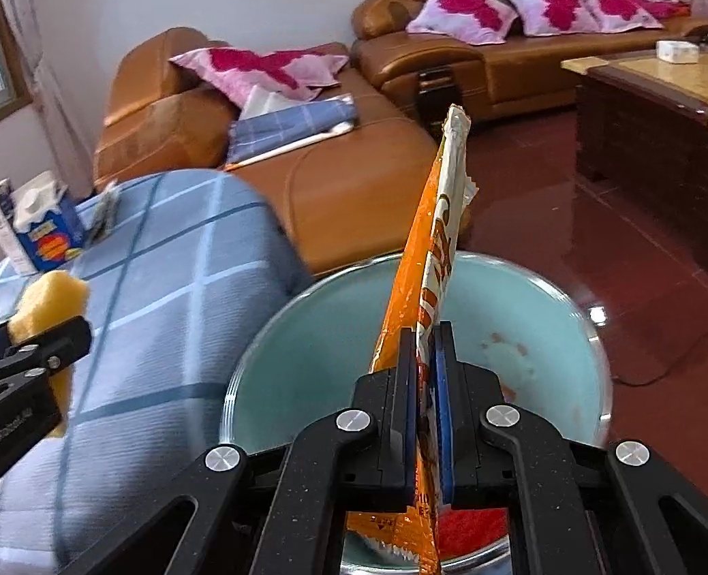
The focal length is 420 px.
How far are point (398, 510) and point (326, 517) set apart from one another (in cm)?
2.0

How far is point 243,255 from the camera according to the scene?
332 millimetres

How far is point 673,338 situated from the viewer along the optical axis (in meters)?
0.790

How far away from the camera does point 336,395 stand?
34.7cm

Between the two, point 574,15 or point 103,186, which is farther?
point 574,15

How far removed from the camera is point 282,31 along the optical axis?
2.208 meters

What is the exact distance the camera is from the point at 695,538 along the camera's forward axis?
4.4cm

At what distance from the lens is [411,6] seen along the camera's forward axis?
1.911 meters

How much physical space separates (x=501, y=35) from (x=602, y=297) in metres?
1.547

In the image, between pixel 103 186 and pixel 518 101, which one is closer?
pixel 103 186

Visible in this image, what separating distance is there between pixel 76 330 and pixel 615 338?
3.358ft

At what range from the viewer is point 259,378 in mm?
268

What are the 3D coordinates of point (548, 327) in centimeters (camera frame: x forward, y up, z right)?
(25.4, -2.9, 12.5)

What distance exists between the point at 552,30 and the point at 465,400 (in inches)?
92.83

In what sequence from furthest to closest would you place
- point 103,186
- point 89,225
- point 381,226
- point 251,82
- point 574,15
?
point 574,15 > point 251,82 > point 103,186 > point 381,226 > point 89,225

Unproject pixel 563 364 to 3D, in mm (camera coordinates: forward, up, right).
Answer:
(243, -53, 131)

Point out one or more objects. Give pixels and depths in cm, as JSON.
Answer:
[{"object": "bin", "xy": [288, 372], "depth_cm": 29.6}, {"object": "wrapper", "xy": [431, 255], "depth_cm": 12.5}]

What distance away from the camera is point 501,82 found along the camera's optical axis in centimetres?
165.2
